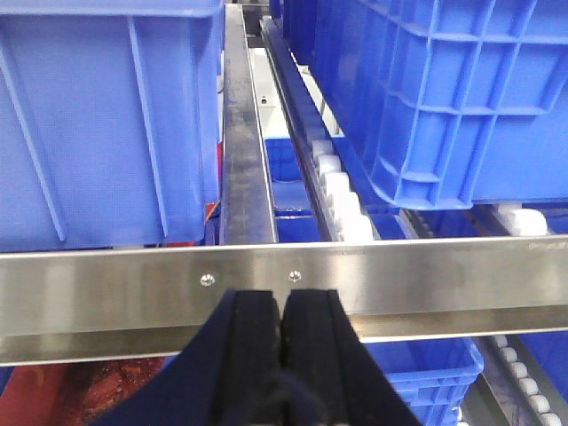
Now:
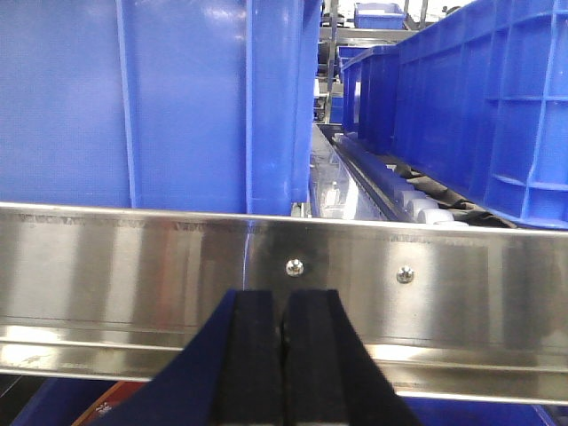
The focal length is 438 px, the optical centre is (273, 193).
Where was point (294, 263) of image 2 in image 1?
[207, 277]
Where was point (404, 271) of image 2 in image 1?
[294, 274]
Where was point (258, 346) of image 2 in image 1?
on the gripper
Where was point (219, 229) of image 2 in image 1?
[144, 260]
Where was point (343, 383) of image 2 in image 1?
on the gripper
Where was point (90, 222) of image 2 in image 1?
[30, 264]
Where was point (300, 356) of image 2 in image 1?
on the gripper
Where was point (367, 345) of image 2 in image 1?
hidden
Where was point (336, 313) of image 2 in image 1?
on the gripper
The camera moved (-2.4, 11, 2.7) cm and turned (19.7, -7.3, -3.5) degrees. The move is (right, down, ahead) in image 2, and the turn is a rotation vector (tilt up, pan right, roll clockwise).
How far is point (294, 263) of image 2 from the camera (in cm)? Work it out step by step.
Match in image 1: (207, 277)
Lens distortion: small
With the camera's turn undone = (207, 277) rotated by (-19.7, 7.3, 3.5) degrees = (248, 446)
Shift in y = 446 - 263 = 183 px
Pixels from centre = 446 - 193 = 253 px
Depth = (focal length * move down - pixels from centre * move ahead) / shift = (438 * 11 - 253 * 2.7) / 183 = (4818 - 683.1) / 183 = 4134.9 / 183 = 22.6 cm
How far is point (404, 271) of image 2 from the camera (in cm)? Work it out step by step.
Match in image 1: (294, 274)
Lens distortion: small
With the camera's turn undone = (294, 274) rotated by (-19.7, 7.3, 3.5) degrees = (347, 454)
Shift in y = 454 - 271 = 183 px
Pixels from centre = 454 - 193 = 261 px
Depth = (focal length * move down - pixels from centre * move ahead) / shift = (438 * 11 - 261 * 2.7) / 183 = (4818 - 704.7) / 183 = 4113.3 / 183 = 22.5 cm
